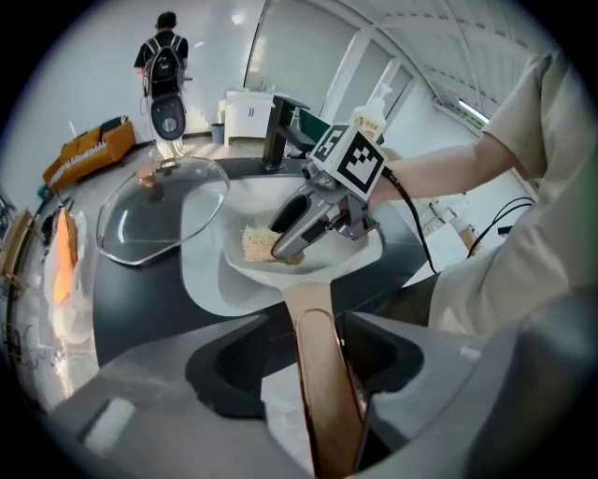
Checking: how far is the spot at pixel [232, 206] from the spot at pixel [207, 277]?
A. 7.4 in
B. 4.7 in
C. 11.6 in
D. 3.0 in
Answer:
A
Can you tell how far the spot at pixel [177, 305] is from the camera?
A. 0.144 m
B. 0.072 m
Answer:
A
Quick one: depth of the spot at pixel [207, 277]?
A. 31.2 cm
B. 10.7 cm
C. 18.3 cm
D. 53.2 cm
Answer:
C
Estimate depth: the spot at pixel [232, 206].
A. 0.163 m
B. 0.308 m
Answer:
B
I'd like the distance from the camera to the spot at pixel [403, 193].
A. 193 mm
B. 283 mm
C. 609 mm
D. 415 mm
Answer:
A
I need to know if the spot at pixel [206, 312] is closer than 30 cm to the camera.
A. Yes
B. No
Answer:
A
